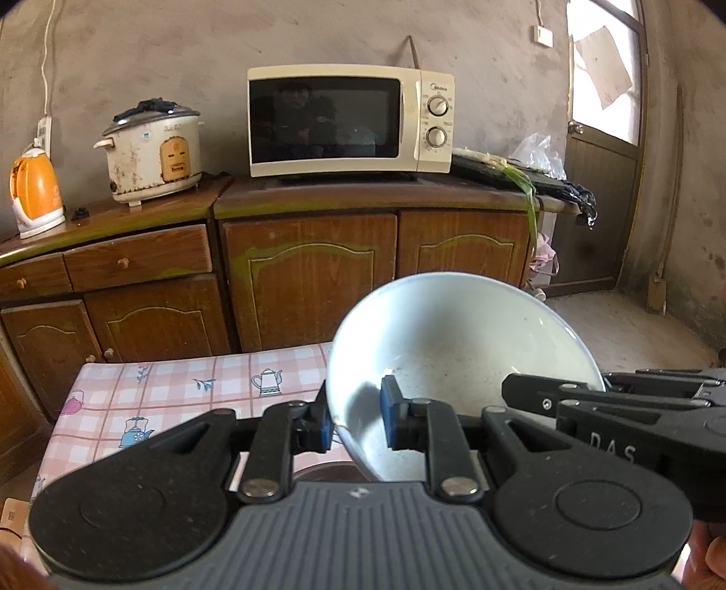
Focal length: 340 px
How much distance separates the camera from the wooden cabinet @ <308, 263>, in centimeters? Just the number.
70.6
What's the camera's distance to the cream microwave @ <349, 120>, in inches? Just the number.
25.3
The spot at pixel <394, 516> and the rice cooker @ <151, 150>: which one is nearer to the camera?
spot at pixel <394, 516>
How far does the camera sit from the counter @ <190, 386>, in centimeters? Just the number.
51.3
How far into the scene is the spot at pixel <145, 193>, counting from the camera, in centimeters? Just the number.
66.6
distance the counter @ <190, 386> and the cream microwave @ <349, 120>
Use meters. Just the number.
0.611
